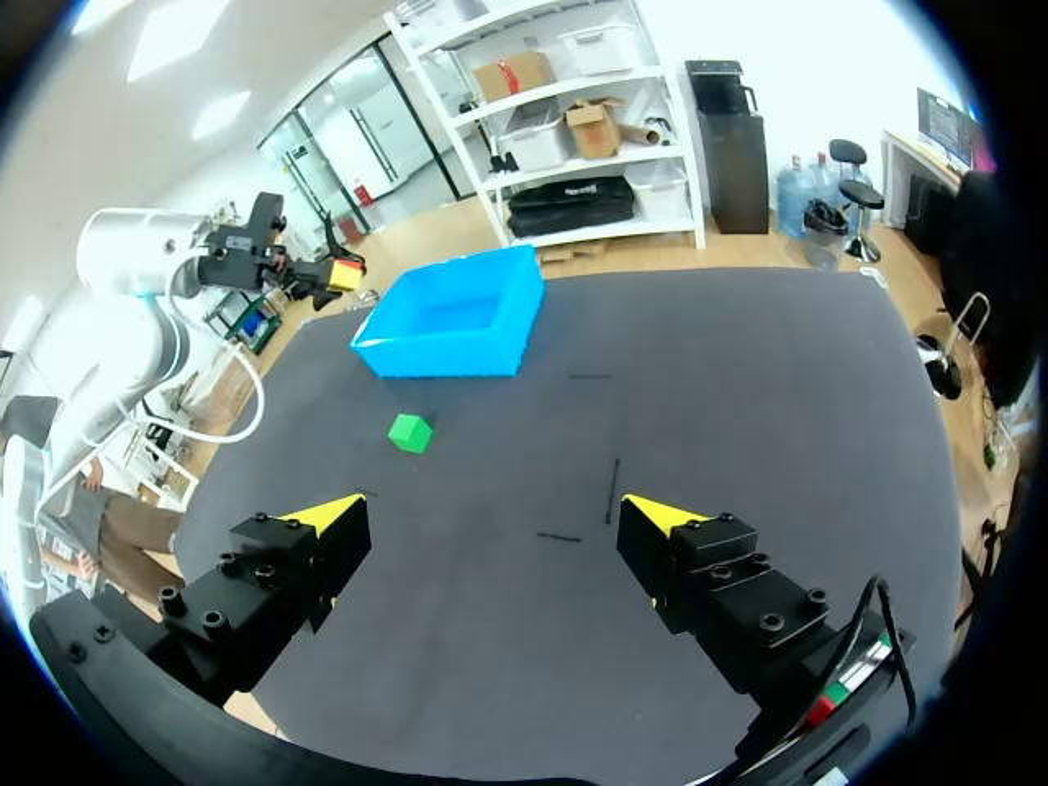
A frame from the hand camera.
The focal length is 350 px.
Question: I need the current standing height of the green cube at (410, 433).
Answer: 1.1 inches

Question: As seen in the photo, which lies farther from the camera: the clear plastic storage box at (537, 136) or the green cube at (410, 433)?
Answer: The clear plastic storage box

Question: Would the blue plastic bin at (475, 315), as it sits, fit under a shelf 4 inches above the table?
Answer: Yes

